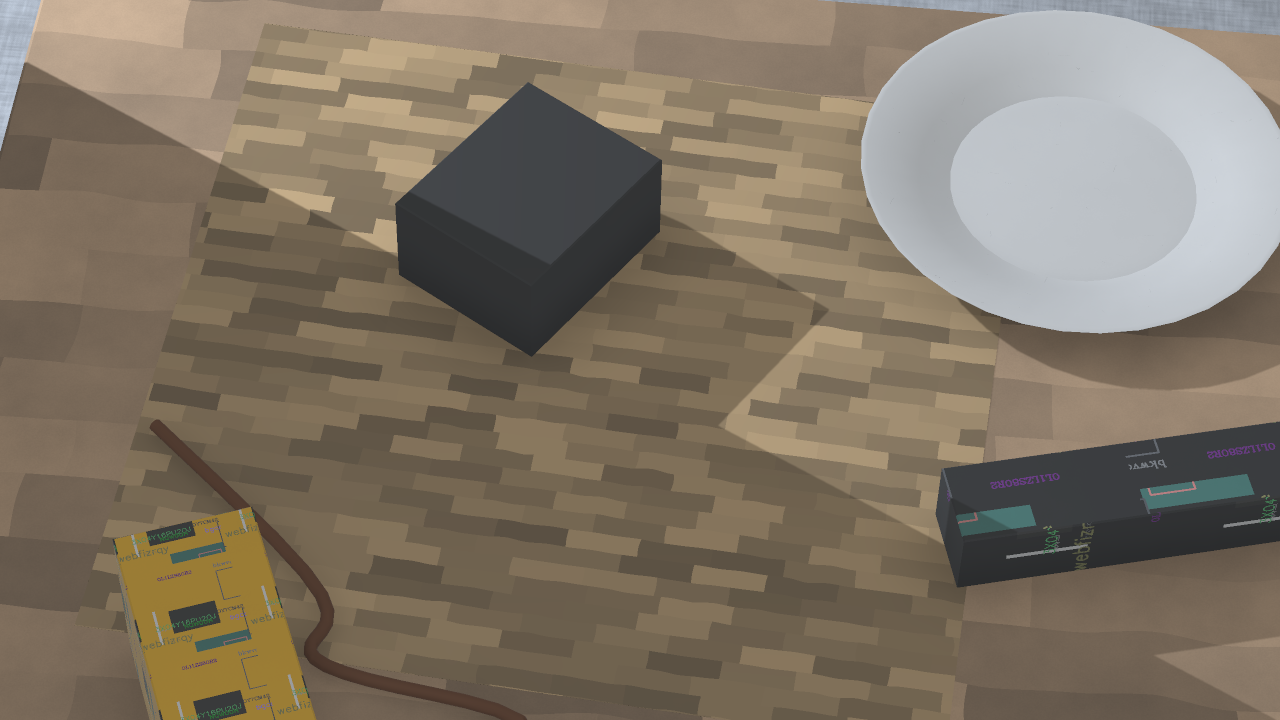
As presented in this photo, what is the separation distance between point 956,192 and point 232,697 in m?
0.533

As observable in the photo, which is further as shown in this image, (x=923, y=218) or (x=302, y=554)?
(x=923, y=218)

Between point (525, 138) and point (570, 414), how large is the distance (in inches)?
5.96

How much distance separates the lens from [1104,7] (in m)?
3.318

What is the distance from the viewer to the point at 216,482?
180.4cm

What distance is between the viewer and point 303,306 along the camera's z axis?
1885mm

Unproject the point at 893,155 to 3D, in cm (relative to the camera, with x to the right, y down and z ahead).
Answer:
(13.7, -11.0, 193.8)

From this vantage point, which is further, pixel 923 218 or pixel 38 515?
pixel 923 218

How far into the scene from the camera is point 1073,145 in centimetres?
196.1

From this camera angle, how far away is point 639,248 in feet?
6.265

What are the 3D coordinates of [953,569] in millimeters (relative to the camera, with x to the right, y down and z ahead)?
(155, 104, 1781)

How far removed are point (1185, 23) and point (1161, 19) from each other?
2.2 centimetres

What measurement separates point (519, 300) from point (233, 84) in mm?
251

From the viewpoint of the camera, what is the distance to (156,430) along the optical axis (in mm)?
1825

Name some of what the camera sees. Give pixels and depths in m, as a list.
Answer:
- plate [1075,171]: 1.949 m

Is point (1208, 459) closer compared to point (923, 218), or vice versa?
point (1208, 459)

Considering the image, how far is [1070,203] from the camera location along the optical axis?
1934 millimetres

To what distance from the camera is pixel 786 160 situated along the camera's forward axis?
1955mm
